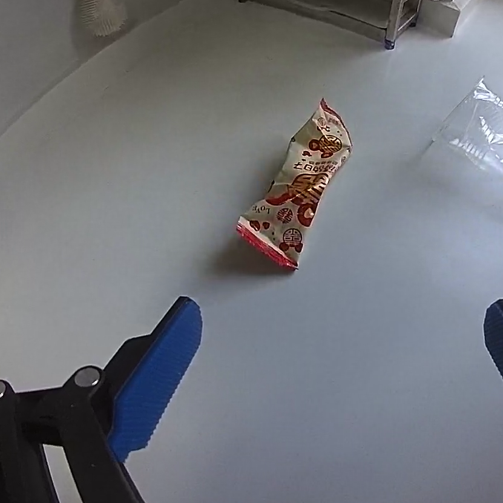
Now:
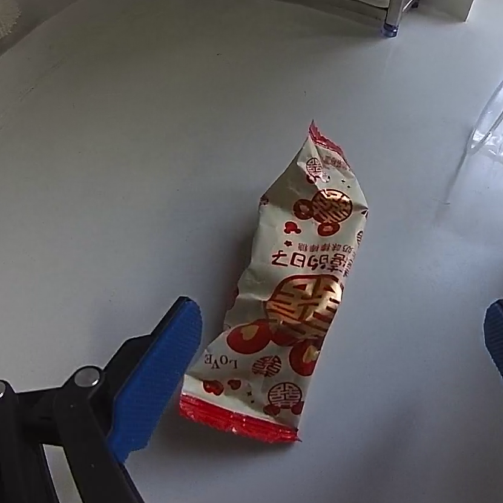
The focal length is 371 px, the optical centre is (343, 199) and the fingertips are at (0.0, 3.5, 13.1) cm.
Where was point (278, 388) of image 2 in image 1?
[289, 232]
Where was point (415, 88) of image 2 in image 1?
[402, 86]
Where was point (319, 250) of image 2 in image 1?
[320, 164]
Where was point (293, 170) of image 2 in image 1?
[310, 123]
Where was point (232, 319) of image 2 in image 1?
[269, 194]
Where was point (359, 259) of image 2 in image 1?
[342, 172]
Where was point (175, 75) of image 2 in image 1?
[237, 68]
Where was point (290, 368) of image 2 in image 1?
[297, 220]
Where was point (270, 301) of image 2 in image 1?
[290, 185]
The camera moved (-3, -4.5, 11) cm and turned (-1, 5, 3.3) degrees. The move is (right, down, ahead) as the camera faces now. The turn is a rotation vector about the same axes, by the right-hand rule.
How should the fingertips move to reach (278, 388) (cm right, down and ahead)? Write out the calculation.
Same point in image 1: (289, 232)
Lens distortion: too large to triangulate
Estimated depth ~ 11.2 cm
Right of the camera ~ -2.2 cm
Down from the camera ~ 6.4 cm
From the fingertips = (right, down, depth) - fingertips = (-2.2, 6.4, 11.2) - (0.0, 3.5, 13.1) = (-2.2, 2.9, -1.9) cm
Would the fingertips close on that exact spot? no
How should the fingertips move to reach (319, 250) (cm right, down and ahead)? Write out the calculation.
Same point in image 1: (320, 164)
Lens distortion: small
Corrected for the turn = (320, 164) rotated by (1, -5, -3.3) degrees = (285, 159)
Parallax in y = 159 - 250 = -91 px
Pixels from centre = 159 - 199 = -40 px
Depth = (focal length * move down - pixels from centre * move ahead) / parallax = (371 * (-4.5) - (-40) * 11) / (-91) = (-1669.5 - (-440)) / (-91) = -1229.5 / (-91) = 13.5 cm
Right of the camera = (x - centre x) * depth / focal length = (319 - 343) * 13.5 / 371 = -0.9 cm
Down from the camera = (y - centre y) * depth / focal length = (250 - 199) * 13.5 / 371 = 1.9 cm
From the fingertips = (right, down, depth) - fingertips = (-0.9, 1.9, 13.5) - (0.0, 3.5, 13.1) = (-0.9, -1.6, 0.4) cm
Would the fingertips close on that exact spot? maybe
